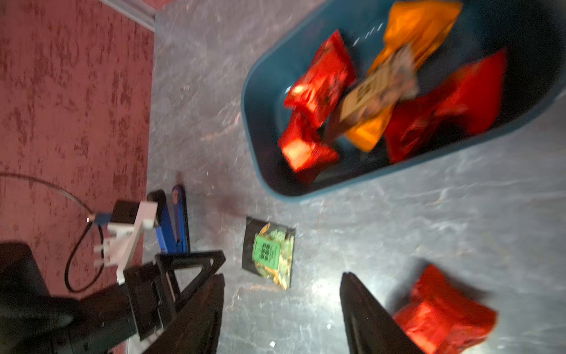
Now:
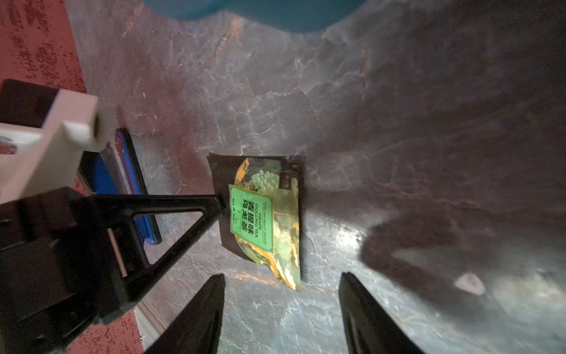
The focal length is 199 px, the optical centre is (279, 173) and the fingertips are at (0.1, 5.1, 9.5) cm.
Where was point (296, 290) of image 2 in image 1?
[286, 290]
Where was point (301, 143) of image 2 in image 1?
[297, 222]
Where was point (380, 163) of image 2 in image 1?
[325, 236]
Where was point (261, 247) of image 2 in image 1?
[271, 267]
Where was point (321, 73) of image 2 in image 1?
[306, 200]
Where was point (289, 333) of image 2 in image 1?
[280, 319]
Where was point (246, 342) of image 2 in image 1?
[249, 333]
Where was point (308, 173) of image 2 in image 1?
[298, 235]
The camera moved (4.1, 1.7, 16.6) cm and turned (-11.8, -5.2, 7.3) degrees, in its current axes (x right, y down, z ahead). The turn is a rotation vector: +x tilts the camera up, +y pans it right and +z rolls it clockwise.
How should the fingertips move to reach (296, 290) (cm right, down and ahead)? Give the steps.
In image 1: (286, 290)
Lens distortion: small, but non-square pixels can throw off triangulation
Depth by eye ~ 13.6 cm
Right of the camera ~ 1.2 cm
Down from the camera ~ 7.4 cm
From the fingertips = (right, down, depth) - fingertips = (1.2, 7.4, 13.6) - (0.1, 5.1, 9.5) = (1.1, 2.3, 4.1) cm
Between the fingers? no
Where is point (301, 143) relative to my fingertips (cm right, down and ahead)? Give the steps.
In image 1: (297, 222)
Lens distortion: small, but non-square pixels can throw off triangulation
Depth by eye ~ 11.2 cm
Right of the camera = (x - centre x) * depth / focal length = (301 - 279) * 11.2 / 199 = 1.2 cm
Down from the camera = (y - centre y) * depth / focal length = (143 - 173) * 11.2 / 199 = -1.7 cm
From the fingertips = (right, down, depth) - fingertips = (1.2, -1.7, 11.2) - (0.1, 5.1, 9.5) = (1.1, -6.8, 1.7) cm
Between the fingers? no
